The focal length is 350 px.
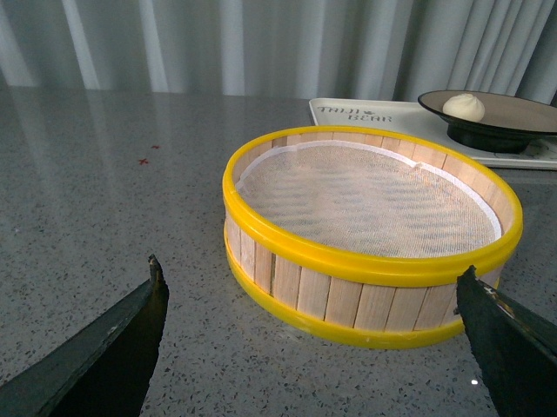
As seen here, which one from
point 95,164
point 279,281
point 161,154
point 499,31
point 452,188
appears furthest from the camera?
point 499,31

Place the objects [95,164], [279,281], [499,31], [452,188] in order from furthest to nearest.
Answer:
[499,31], [95,164], [452,188], [279,281]

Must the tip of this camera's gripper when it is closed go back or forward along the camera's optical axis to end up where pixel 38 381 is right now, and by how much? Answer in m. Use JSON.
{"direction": "back", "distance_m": 0.041}

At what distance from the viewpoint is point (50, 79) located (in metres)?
0.71

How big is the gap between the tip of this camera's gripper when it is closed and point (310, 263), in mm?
87

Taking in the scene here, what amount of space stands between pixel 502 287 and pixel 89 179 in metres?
0.41

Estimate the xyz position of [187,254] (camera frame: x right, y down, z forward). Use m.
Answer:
(-0.072, 0.033, 0.275)

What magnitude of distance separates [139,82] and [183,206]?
1.667 feet

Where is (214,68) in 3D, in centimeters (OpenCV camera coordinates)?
(-13.0, -29.7, 70.4)

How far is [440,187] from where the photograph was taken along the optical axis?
321 mm

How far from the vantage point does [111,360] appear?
70mm

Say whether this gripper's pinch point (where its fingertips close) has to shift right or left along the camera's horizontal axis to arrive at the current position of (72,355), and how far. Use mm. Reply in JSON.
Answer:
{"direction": "left", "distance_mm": 48}

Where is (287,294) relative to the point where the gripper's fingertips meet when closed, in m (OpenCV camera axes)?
(-0.003, 0.028, 0.109)

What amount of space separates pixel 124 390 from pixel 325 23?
0.69 meters

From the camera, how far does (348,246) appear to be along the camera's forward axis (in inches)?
9.82

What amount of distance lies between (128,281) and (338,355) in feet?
0.50

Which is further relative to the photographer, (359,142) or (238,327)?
(359,142)

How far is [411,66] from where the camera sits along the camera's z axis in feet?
2.29

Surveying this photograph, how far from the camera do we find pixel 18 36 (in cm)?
65.2

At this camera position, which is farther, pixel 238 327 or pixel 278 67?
pixel 278 67

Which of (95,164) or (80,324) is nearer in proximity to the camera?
(80,324)

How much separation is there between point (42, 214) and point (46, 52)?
550mm

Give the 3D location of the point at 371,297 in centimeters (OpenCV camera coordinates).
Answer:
(5.0, 4.5, 18.8)

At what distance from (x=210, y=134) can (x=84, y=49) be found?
1.176 ft

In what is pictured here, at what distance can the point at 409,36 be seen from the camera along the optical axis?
0.66 m

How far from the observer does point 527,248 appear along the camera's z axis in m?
0.31

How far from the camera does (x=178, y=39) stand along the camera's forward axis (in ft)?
2.17
